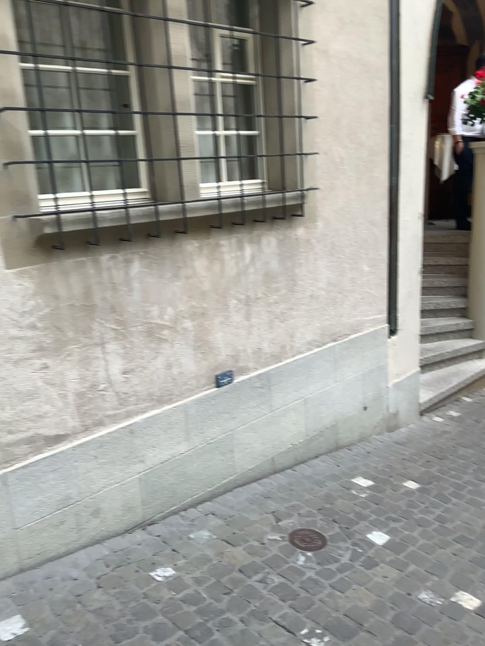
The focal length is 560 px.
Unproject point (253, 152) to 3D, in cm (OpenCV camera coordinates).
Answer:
(6, -97, 318)

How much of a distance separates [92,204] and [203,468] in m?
1.50

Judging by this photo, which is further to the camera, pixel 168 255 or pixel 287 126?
pixel 287 126

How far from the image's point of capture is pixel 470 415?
4.63m

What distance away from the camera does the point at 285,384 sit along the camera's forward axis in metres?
3.37

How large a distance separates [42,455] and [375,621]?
150 centimetres

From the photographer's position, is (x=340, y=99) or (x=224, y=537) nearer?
(x=224, y=537)

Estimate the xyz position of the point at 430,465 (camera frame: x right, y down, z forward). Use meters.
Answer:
(1.22, 0.93, 3.65)

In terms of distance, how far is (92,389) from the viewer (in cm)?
251

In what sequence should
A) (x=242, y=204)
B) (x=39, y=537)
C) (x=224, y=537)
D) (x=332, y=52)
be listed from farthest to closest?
(x=332, y=52), (x=242, y=204), (x=224, y=537), (x=39, y=537)

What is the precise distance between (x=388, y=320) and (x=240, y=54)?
211 centimetres

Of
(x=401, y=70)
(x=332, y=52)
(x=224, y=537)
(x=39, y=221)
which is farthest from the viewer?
(x=401, y=70)

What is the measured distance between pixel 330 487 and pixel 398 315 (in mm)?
1463

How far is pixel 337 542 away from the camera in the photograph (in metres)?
2.73

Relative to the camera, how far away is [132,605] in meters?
2.22

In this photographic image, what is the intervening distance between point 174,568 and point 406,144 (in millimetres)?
3055

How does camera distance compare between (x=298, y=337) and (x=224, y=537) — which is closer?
(x=224, y=537)

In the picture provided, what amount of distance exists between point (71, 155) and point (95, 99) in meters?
0.25

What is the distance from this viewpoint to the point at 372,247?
12.5 ft

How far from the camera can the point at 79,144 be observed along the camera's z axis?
2.42 meters

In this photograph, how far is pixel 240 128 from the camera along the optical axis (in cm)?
306

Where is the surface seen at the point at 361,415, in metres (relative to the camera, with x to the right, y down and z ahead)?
(0.85, 0.66, 3.99)

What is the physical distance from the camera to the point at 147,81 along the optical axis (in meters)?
2.55
